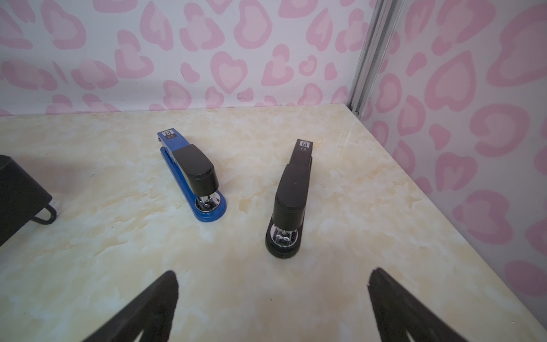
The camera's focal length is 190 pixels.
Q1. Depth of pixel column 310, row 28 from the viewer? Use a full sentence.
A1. Pixel column 310, row 28 sits 0.368 metres from the camera.

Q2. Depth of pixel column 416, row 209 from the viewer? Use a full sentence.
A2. Pixel column 416, row 209 sits 0.239 metres from the camera.

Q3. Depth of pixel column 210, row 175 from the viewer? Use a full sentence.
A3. Pixel column 210, row 175 sits 0.189 metres from the camera.

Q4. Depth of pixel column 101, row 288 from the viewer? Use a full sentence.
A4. Pixel column 101, row 288 sits 0.166 metres from the camera.

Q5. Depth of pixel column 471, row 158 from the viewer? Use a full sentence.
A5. Pixel column 471, row 158 sits 0.258 metres from the camera.

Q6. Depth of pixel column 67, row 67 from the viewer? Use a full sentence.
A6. Pixel column 67, row 67 sits 0.349 metres from the camera.

